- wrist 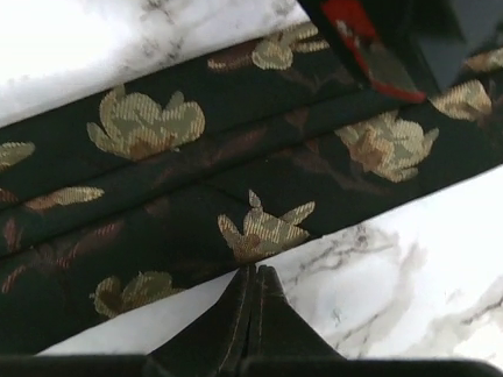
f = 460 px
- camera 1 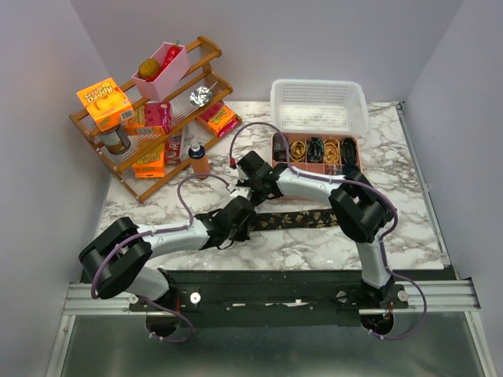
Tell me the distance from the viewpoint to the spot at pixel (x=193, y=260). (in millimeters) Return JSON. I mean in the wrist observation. {"estimate_mm": 139}
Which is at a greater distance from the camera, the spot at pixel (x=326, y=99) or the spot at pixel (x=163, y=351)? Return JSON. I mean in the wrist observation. {"estimate": "spot at pixel (x=326, y=99)"}
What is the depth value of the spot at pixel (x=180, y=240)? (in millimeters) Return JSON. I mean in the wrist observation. {"estimate_mm": 136}
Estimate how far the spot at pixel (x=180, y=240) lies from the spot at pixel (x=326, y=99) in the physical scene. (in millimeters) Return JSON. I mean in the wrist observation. {"estimate_mm": 62}
